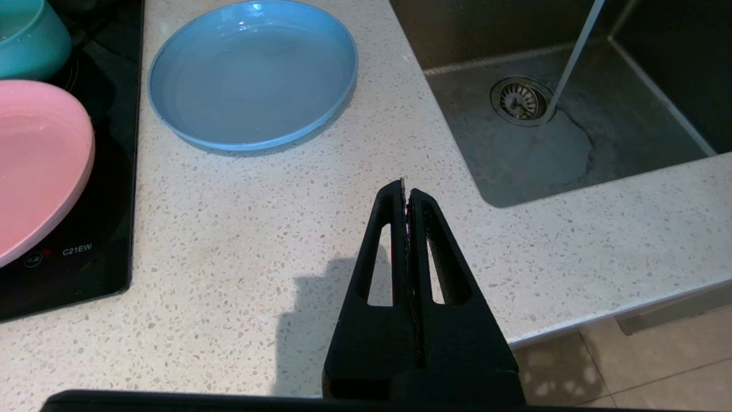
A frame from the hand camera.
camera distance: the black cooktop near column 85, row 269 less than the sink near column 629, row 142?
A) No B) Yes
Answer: B
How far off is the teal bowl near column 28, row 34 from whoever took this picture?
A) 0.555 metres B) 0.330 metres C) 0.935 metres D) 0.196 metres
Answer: B
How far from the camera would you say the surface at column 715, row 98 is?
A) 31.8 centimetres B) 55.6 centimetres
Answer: B
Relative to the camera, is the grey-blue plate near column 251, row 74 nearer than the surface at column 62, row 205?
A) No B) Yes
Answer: A
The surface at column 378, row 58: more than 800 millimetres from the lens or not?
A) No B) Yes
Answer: A
